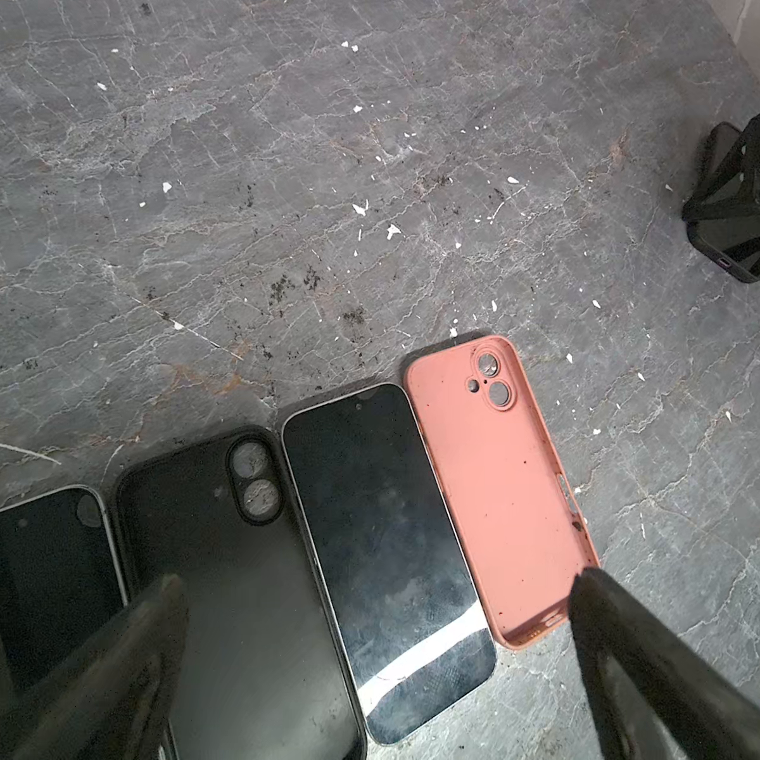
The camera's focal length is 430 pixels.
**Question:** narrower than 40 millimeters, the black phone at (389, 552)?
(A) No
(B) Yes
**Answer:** A

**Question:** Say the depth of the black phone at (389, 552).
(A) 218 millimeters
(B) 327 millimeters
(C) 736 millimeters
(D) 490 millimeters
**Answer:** A

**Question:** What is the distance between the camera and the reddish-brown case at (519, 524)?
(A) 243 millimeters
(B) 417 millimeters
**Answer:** A

